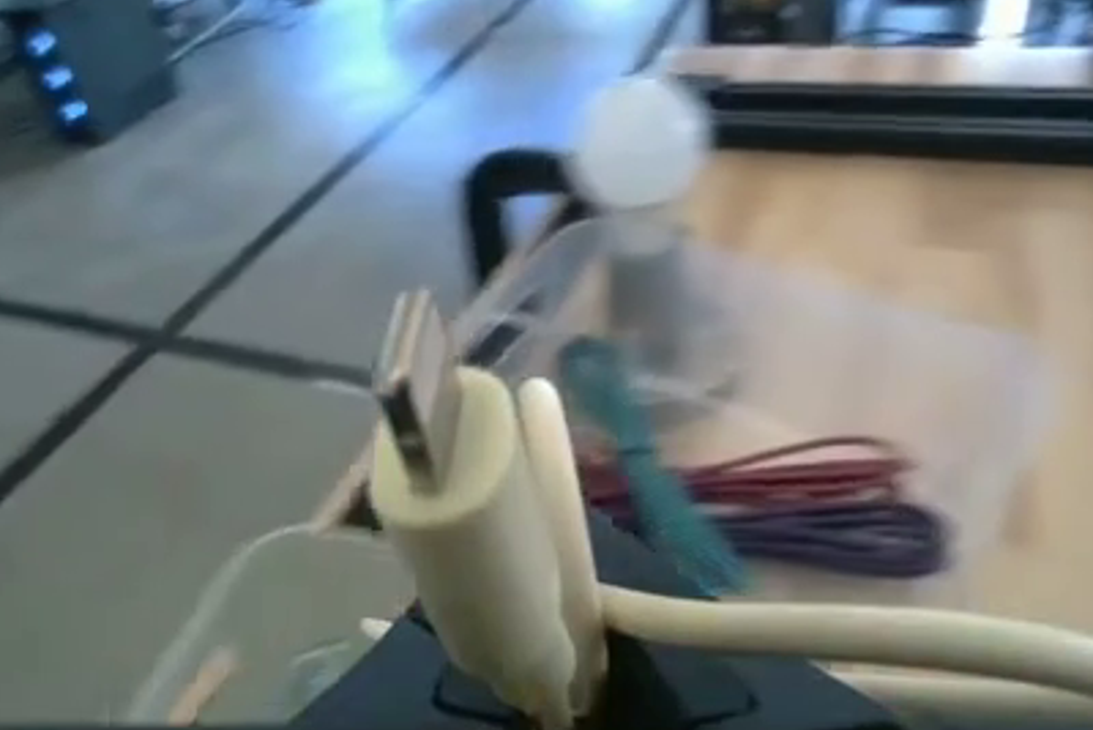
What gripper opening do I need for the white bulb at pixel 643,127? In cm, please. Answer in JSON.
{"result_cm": 5.5}
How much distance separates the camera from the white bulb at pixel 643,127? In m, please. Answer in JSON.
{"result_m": 0.367}
